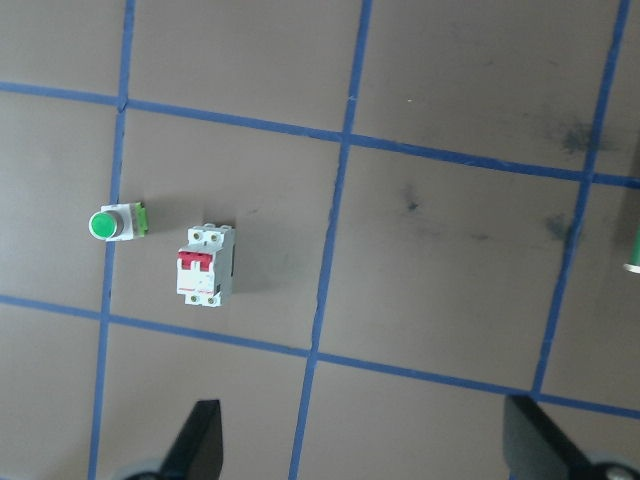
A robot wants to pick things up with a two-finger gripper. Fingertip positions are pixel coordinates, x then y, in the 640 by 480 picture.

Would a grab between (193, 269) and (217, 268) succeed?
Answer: No

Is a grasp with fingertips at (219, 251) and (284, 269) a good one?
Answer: No

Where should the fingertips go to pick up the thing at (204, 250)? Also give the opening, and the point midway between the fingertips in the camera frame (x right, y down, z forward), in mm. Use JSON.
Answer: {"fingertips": [[174, 270], [236, 267]], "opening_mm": 64, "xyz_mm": [-120, 32, 461]}

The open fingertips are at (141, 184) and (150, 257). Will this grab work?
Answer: No

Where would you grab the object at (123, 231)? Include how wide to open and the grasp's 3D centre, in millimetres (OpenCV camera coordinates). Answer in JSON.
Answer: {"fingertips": [[117, 185], [124, 258]], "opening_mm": 75, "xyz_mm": [-208, -15, 470]}

